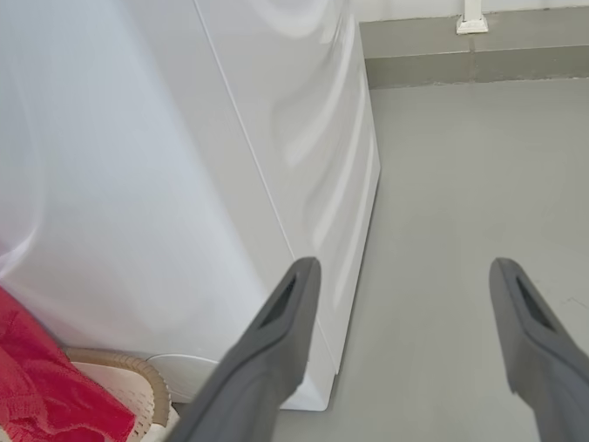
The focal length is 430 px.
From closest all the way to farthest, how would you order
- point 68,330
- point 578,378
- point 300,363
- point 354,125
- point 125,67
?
point 578,378 < point 300,363 < point 125,67 < point 68,330 < point 354,125

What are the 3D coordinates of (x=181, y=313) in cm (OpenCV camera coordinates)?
(-8.5, 7.2, 35.4)

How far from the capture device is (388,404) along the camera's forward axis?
44.4cm

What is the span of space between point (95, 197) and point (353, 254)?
1.098 feet

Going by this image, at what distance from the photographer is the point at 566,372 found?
0.211 feet

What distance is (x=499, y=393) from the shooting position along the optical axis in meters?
0.41

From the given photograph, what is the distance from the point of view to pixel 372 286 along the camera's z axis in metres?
0.57

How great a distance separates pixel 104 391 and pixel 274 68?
0.33m

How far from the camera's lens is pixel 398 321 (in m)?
0.52

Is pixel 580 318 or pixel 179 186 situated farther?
pixel 580 318

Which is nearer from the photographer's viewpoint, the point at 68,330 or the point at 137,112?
the point at 137,112

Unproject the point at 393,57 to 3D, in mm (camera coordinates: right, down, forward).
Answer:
(227, -381, 979)

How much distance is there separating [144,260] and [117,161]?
0.08m

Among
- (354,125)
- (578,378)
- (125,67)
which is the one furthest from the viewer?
(354,125)

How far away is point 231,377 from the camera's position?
0.08 m

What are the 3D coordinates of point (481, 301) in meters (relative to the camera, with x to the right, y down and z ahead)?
(0.234, 0.102, 0.505)

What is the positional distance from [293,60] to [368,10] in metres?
0.88

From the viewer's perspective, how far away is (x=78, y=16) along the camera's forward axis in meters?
0.20

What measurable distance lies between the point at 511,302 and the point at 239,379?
0.06 m

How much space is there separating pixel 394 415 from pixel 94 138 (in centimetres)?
37.0

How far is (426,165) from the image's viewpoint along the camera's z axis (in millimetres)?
752

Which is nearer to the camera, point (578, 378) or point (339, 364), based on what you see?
point (578, 378)

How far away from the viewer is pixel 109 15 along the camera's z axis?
200mm
